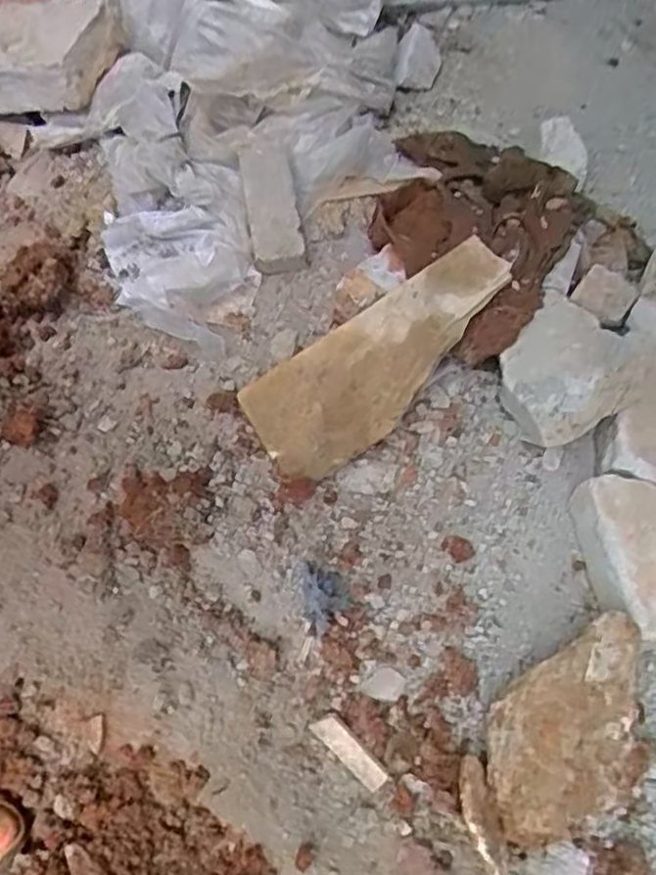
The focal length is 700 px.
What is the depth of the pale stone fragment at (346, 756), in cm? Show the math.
Edge pixels: (319, 720), (383, 785)
Actual span ≈ 9.7 cm
Apparent span = √((383 - 319)² + (785 - 720)²) = 91 px
Depth = focal length × actual span / apparent span = 700 × 9.7 / 91 = 74.6 cm
